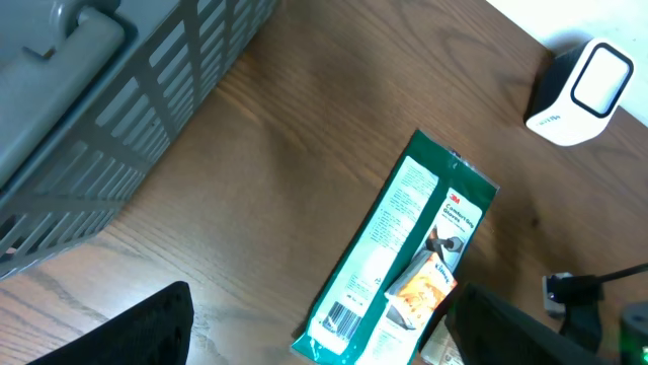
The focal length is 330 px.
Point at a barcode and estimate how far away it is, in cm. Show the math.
Location: (340, 323)
Edge pixels: (329, 313), (355, 330)
Size in the image = √((355 - 329)² + (330 - 313)²) = 31 px
Actual size ≈ 3.6 cm
Depth = focal length × actual size / size in the image = 330 × 3.6 / 31 = 38.3 cm
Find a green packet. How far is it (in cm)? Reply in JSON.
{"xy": [437, 194], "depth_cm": 41.6}
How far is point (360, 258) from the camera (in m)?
0.377
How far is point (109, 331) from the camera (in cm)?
6.4
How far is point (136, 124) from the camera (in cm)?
18.4
